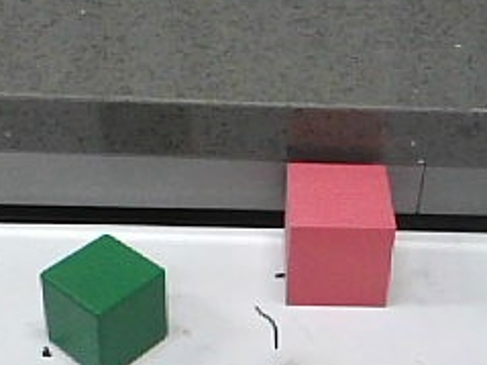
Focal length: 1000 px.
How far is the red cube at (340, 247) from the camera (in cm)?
58.6
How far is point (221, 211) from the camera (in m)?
0.639
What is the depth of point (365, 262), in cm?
56.0
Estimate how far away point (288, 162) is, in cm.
61.0
